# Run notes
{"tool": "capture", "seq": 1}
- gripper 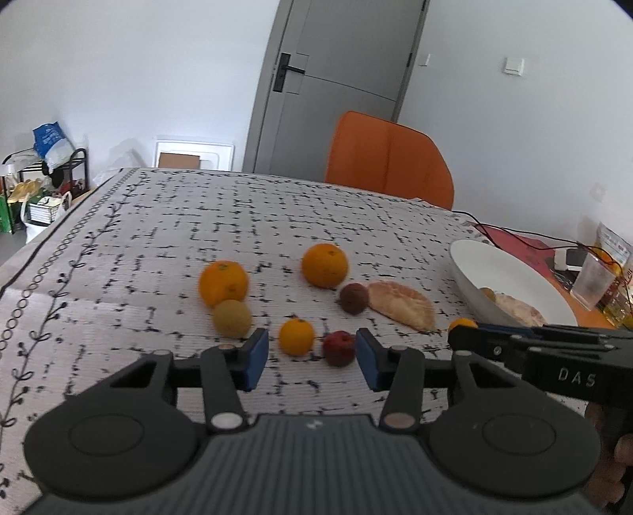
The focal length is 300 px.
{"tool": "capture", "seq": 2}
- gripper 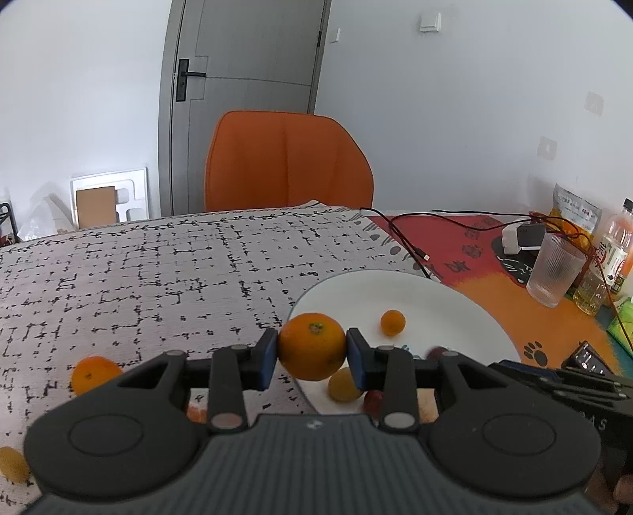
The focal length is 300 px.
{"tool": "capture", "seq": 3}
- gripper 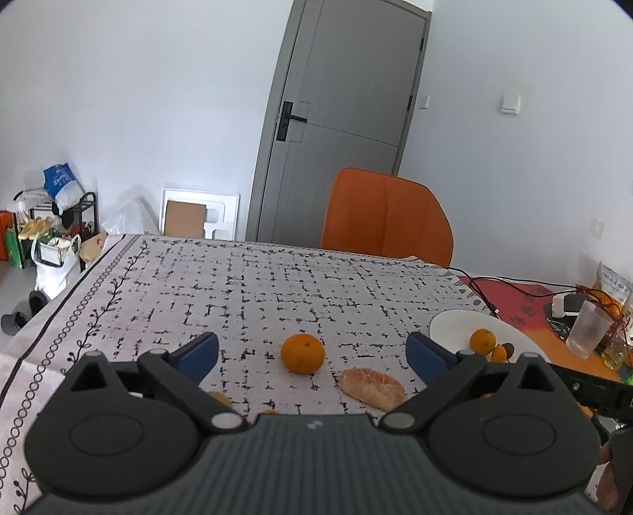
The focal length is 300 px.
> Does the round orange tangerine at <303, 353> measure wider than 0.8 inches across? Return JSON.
{"result": true}
